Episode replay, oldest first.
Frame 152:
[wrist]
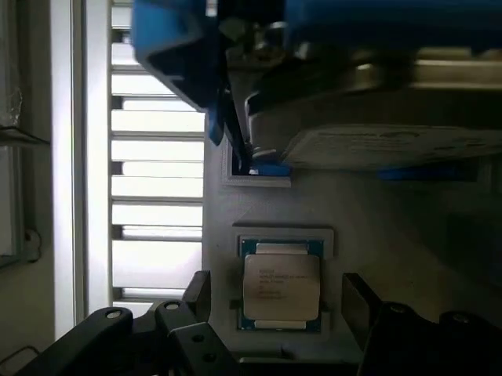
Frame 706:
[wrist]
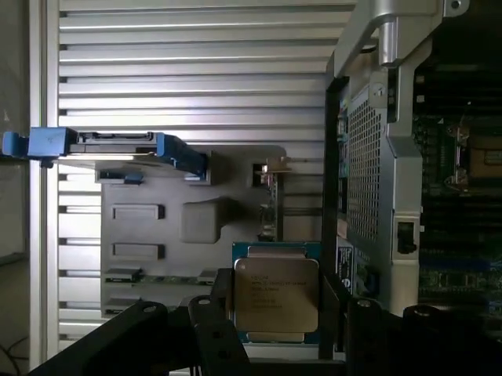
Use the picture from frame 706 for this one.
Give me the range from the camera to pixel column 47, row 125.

approx. 38.1 centimetres

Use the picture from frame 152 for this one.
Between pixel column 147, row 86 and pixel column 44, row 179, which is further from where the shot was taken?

pixel column 44, row 179

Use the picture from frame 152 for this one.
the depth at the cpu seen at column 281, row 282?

approx. 17.1 centimetres

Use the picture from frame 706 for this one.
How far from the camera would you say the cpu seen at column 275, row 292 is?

approx. 13.8 centimetres

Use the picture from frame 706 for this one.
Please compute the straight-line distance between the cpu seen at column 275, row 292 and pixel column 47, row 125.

approx. 38.1 centimetres

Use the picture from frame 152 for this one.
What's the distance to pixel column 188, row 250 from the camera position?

approx. 19.3 centimetres

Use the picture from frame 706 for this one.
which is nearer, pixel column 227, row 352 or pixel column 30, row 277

pixel column 227, row 352

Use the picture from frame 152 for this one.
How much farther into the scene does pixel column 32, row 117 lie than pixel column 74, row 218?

approx. 79.3 centimetres

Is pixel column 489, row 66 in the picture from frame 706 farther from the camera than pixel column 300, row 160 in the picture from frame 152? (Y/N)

Y

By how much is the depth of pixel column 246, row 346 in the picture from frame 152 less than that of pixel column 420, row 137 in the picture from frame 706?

14.8 centimetres

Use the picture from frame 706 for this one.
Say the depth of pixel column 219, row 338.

approx. 8.0 centimetres

